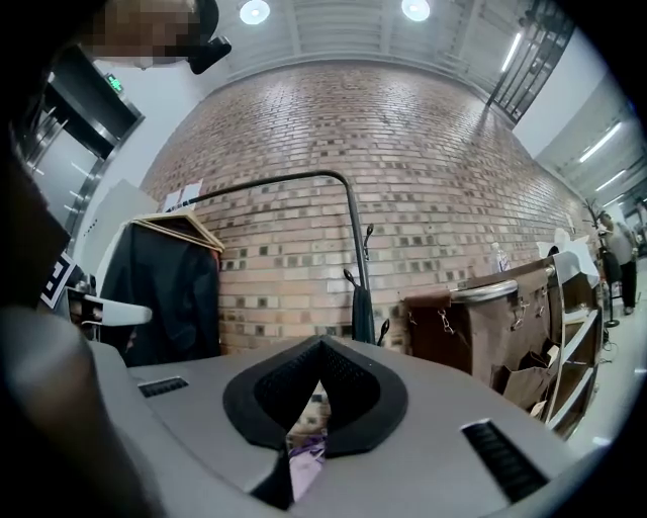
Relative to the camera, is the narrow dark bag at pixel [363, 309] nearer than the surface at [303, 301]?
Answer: yes
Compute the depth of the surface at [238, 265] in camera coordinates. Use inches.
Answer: 27.6in
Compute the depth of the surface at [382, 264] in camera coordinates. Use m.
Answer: 0.660m
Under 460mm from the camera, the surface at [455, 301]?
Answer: yes
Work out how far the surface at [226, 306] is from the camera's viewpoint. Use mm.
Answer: 651mm
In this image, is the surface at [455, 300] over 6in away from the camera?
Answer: yes
